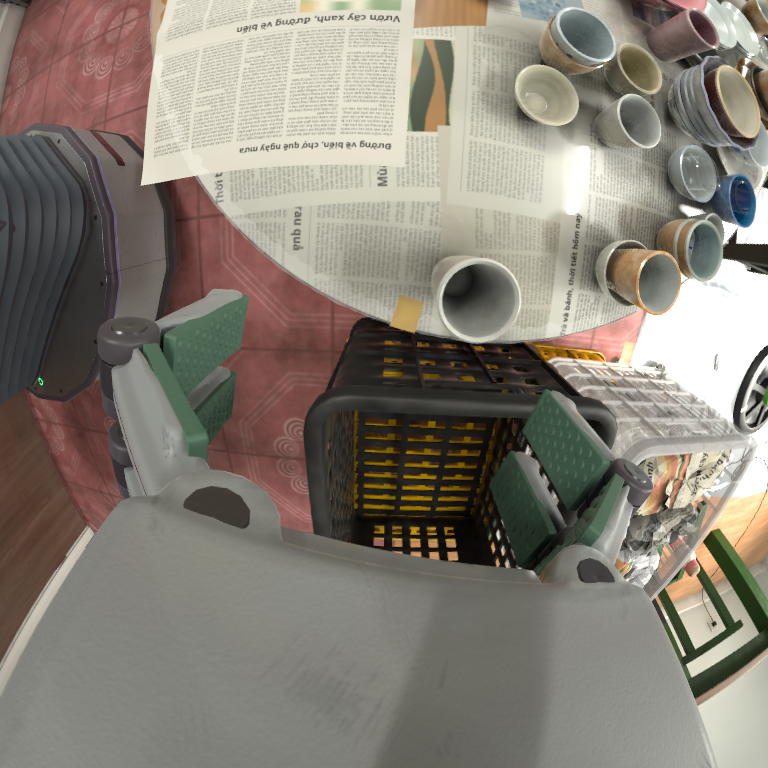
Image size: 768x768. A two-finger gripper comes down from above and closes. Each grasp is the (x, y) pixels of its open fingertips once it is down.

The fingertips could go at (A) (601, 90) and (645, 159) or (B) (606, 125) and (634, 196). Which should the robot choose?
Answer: A

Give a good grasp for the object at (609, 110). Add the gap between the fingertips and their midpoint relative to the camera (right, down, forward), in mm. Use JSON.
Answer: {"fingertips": [[606, 91], [637, 160]], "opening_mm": 78, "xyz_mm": [238, -257, 225]}

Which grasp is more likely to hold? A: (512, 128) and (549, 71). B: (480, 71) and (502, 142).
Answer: A

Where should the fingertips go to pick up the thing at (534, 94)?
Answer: [[506, 71], [564, 136]]

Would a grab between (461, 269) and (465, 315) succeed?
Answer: No

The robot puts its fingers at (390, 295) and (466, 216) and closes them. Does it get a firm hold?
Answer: No

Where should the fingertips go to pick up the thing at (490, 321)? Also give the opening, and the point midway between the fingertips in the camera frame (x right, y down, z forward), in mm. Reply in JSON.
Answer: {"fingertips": [[429, 319], [492, 249]], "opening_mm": 84, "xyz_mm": [67, -87, 293]}

